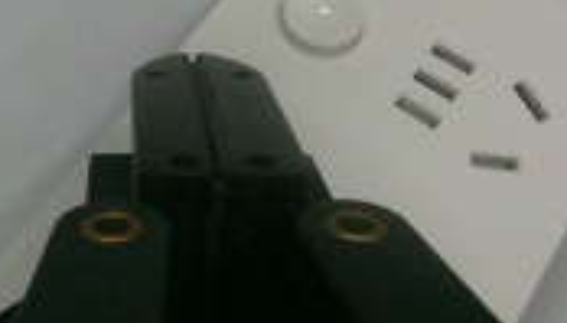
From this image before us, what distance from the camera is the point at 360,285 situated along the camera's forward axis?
0.070 metres

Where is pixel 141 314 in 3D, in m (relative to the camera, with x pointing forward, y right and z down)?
(0.062, -0.013, 0.014)

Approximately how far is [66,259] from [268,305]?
1.06 inches

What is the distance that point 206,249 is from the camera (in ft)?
0.270

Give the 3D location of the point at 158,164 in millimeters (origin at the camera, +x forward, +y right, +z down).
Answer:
(82, -15, 0)

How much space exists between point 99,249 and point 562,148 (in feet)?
0.284

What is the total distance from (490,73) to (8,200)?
0.094m

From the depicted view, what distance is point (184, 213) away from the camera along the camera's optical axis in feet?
0.267

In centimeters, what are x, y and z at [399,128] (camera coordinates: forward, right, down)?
(12.4, 1.8, -0.5)

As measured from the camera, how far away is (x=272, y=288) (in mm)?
85

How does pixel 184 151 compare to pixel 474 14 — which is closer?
pixel 184 151

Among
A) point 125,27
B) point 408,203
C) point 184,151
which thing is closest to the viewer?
point 184,151

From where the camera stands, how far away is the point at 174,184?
80 mm

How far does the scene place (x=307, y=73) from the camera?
0.125 m

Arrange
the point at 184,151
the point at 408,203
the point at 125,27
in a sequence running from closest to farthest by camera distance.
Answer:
the point at 184,151 → the point at 408,203 → the point at 125,27

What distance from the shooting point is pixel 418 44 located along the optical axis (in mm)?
131

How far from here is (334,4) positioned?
0.130 metres

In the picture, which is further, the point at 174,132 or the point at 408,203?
the point at 408,203

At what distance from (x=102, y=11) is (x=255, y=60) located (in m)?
0.054

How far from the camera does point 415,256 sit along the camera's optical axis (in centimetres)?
7.5

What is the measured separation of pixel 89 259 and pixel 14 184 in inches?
3.14

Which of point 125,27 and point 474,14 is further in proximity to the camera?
point 125,27

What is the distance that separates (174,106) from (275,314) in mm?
30
